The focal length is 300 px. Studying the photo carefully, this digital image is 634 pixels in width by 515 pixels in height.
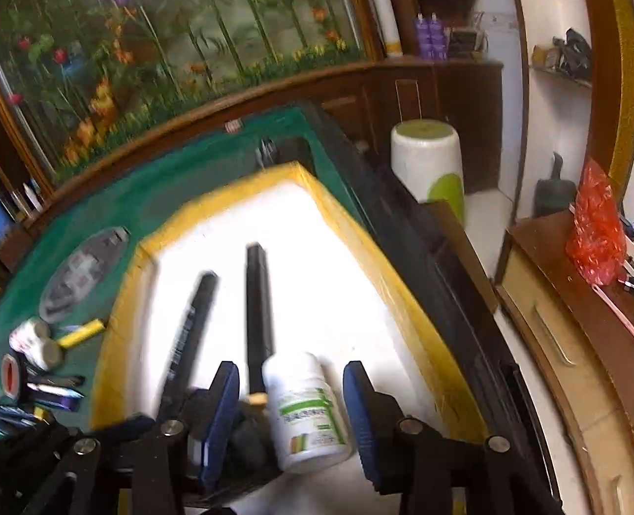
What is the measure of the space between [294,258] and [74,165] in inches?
63.92

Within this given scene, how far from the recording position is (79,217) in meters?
0.558

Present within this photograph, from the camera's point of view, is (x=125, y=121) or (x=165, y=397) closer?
(x=165, y=397)

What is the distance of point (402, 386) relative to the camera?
0.144 meters

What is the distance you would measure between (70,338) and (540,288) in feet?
3.268

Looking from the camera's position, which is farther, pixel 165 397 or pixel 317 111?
pixel 317 111

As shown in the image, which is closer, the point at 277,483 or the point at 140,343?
the point at 277,483

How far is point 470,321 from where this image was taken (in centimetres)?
17.2

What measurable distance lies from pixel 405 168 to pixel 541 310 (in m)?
0.692

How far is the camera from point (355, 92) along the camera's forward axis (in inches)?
47.85

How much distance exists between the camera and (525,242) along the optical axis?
731 mm

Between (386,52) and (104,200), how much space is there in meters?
1.372

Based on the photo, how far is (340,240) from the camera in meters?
0.225

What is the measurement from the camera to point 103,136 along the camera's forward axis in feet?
3.696

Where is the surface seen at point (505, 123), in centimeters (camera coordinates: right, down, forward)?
(95.1, -69.5, 120.2)

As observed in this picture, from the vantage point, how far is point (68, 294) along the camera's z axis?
1.035ft

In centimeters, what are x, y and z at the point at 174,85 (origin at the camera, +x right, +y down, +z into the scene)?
(-62.4, -81.2, 112.1)

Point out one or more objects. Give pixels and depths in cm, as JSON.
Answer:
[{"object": "white pill bottle", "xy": [305, 411], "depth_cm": 12.0}]
